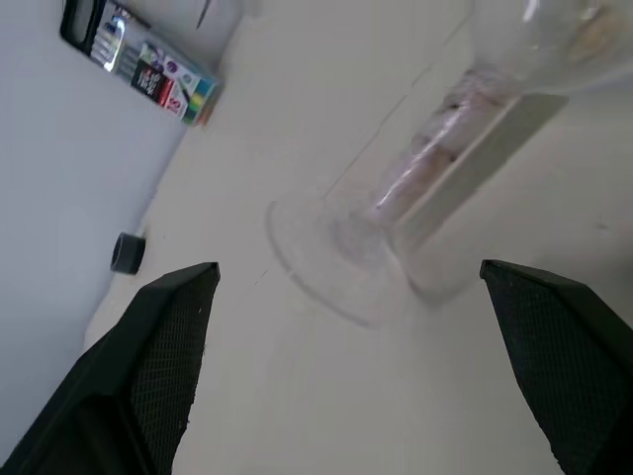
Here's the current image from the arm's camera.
Can you tell how far the spot at pixel (421, 170) is from the camera? -> It's about 170mm away.
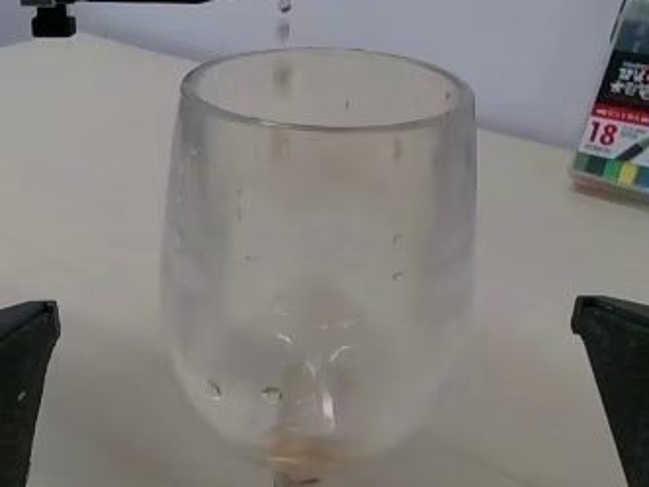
Can you tell how far the spot at pixel (204, 378) is from the camera? -> It's about 185mm away.
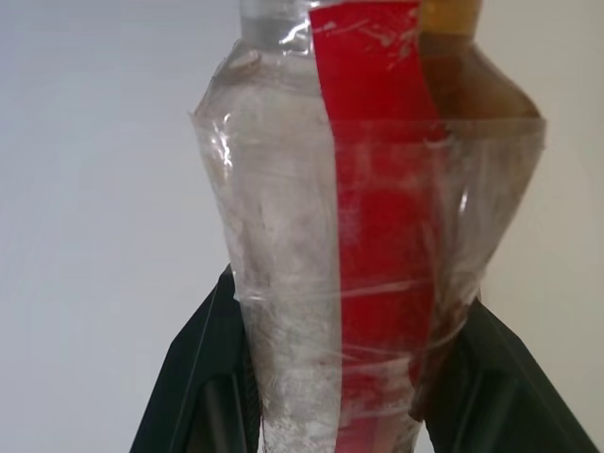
Can you tell how far the spot at pixel (222, 357) is from the camera? -> It's about 63mm away.
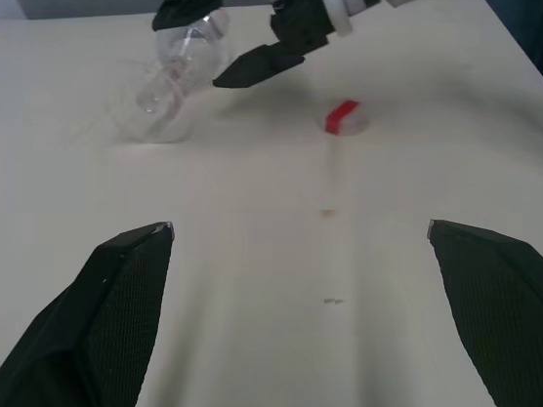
Can you tell how far the red-and-white cap at (344, 117) is from the camera? -> It's about 300mm away.
